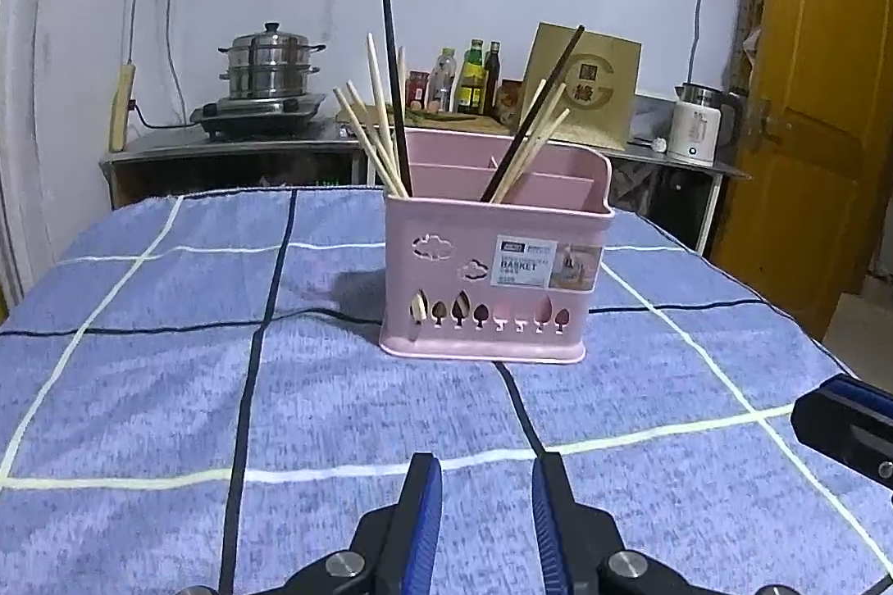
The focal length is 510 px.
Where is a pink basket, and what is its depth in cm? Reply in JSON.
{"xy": [498, 279], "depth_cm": 32.4}
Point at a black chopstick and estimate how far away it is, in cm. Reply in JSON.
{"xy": [512, 150], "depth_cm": 31.5}
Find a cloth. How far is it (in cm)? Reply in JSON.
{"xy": [161, 313], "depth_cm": 34.0}
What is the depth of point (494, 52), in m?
1.445
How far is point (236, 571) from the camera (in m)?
0.179
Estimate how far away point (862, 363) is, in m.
1.984
